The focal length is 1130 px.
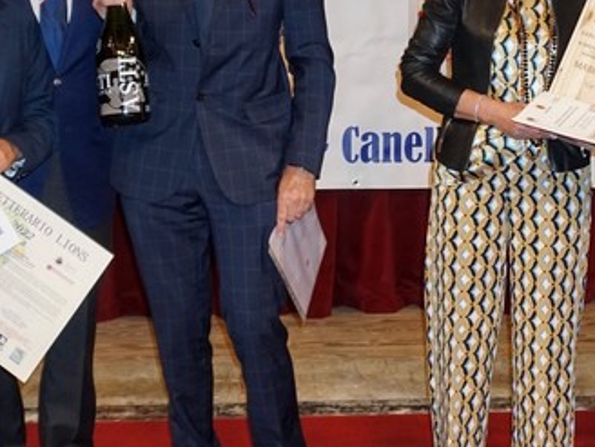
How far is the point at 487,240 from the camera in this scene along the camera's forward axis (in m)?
2.75

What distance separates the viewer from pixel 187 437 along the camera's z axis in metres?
3.01

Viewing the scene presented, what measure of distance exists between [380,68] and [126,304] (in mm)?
1661

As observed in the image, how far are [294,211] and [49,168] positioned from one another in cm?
69

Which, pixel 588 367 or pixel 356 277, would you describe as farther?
pixel 356 277

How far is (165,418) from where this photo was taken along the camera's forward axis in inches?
158

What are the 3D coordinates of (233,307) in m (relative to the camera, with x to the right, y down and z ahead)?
(-0.16, 0.21, 2.84)

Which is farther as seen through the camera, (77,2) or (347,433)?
(347,433)

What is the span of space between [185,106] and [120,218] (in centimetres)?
260

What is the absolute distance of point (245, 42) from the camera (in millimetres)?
2726

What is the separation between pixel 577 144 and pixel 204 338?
1.08 m

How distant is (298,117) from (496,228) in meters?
0.56

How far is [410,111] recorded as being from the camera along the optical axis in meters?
5.06

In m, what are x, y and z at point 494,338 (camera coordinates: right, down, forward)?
(0.50, 0.29, 2.85)

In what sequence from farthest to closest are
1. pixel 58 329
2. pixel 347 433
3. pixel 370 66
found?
pixel 370 66
pixel 347 433
pixel 58 329

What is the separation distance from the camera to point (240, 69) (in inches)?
108

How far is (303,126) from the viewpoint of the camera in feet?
9.17

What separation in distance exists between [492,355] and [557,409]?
21 cm

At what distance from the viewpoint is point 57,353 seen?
3.24 metres

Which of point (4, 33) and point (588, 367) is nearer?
point (4, 33)

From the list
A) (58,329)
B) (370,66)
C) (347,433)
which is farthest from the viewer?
(370,66)

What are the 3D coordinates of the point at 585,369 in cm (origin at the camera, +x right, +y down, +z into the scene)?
(114, 58, 445)

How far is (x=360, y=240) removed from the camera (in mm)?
5416
